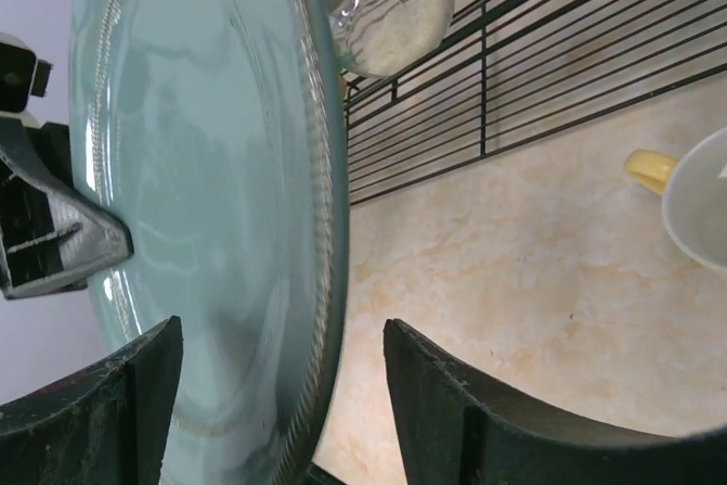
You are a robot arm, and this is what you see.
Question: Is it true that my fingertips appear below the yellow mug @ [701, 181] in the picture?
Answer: yes

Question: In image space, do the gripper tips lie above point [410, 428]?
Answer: yes

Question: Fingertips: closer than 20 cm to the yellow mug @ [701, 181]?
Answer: no

